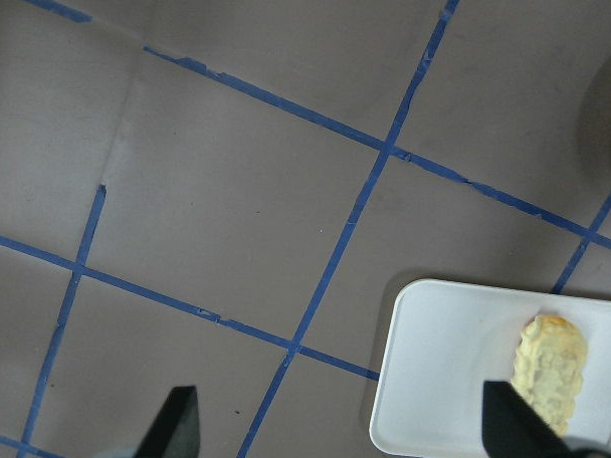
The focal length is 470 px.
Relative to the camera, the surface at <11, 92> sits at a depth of 43.8 cm.
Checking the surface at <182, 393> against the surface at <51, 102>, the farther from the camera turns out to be the surface at <51, 102>.
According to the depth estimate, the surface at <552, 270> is 49.9 cm from the camera.
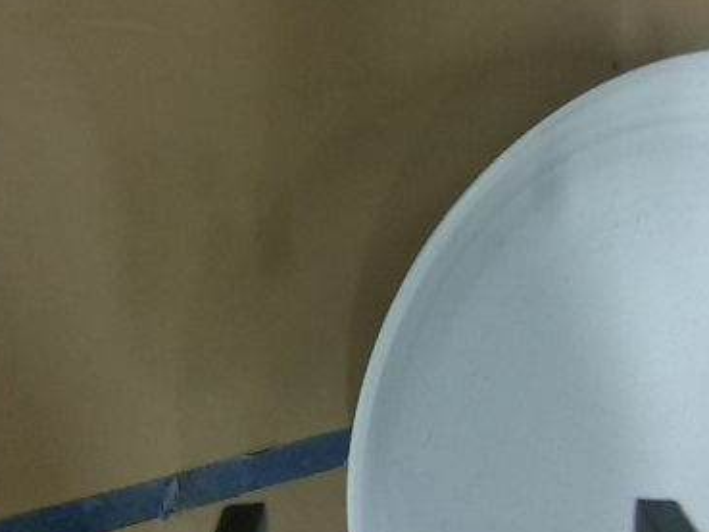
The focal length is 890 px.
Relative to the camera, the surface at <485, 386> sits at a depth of 23.2 cm.
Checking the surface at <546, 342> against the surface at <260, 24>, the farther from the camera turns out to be the surface at <546, 342>.
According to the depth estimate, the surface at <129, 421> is 21.0 cm from the camera.
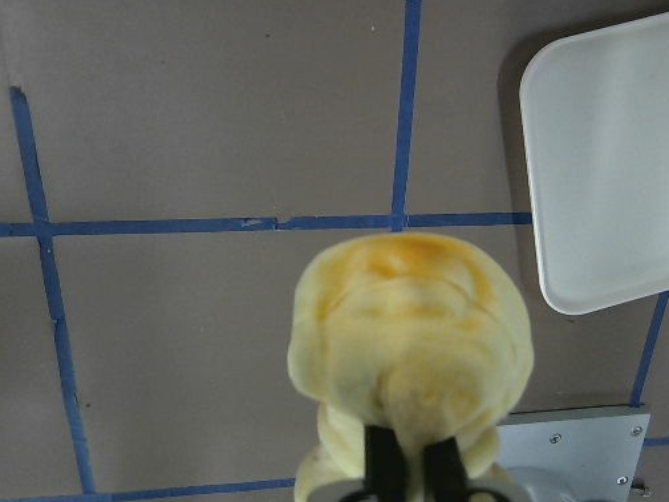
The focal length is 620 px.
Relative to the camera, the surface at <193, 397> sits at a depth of 49.4 cm.
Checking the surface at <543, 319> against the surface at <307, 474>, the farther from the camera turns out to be the surface at <543, 319>.
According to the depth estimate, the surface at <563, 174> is 44.5 cm from the camera.
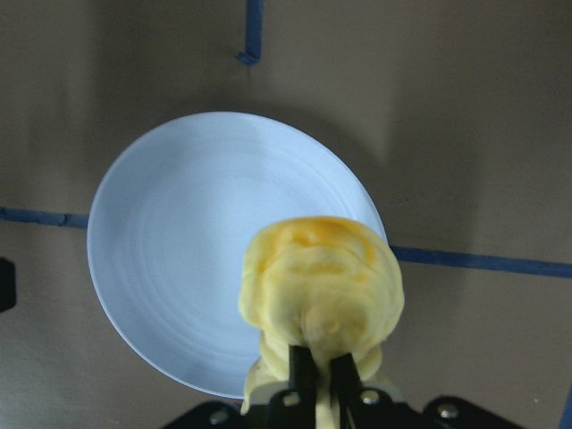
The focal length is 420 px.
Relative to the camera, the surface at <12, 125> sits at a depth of 28.7 cm.
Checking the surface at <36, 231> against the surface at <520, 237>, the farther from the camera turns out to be the surface at <36, 231>.
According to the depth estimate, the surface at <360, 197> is 25.5 cm from the camera.
